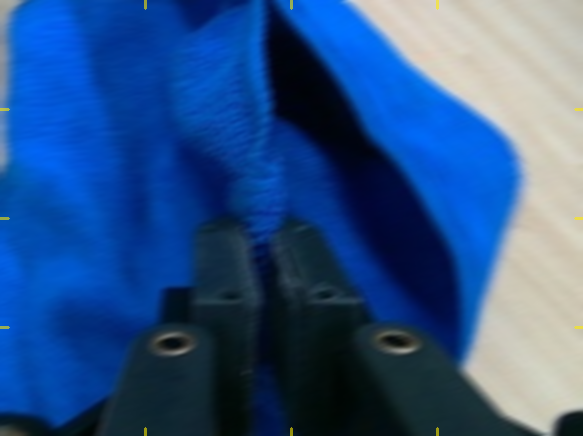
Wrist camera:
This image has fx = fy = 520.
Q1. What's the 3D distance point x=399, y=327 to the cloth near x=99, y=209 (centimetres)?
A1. 9.8 cm.

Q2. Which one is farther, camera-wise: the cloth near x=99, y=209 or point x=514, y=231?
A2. Point x=514, y=231.

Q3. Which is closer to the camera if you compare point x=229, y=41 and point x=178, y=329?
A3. Point x=178, y=329.

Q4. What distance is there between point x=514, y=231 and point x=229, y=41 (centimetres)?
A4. 15.1 cm.

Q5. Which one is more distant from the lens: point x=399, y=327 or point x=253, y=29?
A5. Point x=253, y=29.

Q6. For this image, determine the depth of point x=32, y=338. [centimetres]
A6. 11.6 cm.

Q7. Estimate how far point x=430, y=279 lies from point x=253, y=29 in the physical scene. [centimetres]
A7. 7.3 cm.

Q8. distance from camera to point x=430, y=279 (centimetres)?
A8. 13.4 cm.

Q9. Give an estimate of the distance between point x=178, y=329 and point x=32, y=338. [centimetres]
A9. 6.6 cm.

